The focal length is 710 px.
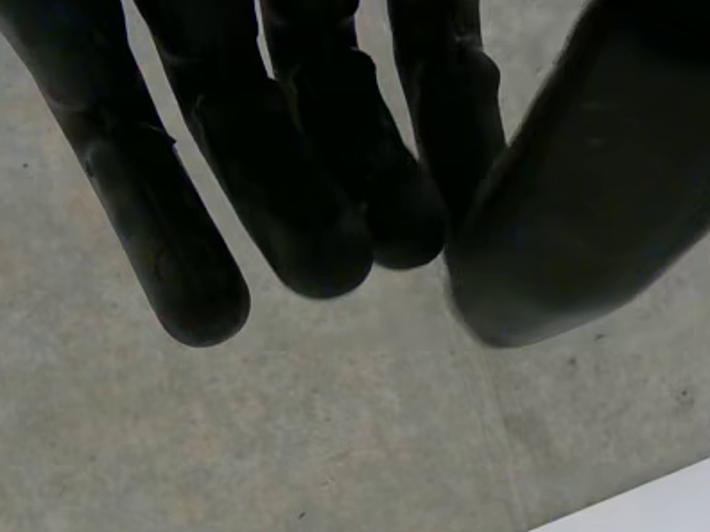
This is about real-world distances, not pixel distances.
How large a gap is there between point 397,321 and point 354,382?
0.072 m

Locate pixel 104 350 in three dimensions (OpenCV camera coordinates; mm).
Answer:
(-225, 77, 647)

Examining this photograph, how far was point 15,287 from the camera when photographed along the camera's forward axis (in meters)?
0.640

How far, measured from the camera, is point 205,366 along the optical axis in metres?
0.658

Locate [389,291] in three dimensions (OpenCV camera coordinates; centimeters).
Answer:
(3.4, 2.5, 68.2)

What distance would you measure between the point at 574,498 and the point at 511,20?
0.490 meters

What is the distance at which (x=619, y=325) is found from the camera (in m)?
0.712

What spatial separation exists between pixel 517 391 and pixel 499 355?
0.138 feet

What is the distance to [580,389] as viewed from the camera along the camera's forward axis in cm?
70.6

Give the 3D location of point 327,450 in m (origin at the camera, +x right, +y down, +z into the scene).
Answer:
(-0.027, 0.179, 0.671)

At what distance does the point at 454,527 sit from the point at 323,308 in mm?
258

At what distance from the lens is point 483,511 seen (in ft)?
2.262

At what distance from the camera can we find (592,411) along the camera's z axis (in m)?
0.707

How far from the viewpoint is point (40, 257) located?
643 millimetres

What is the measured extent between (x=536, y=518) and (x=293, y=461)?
0.851ft

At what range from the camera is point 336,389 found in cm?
67.3

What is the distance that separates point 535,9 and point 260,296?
390 millimetres

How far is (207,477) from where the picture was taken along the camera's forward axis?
656mm
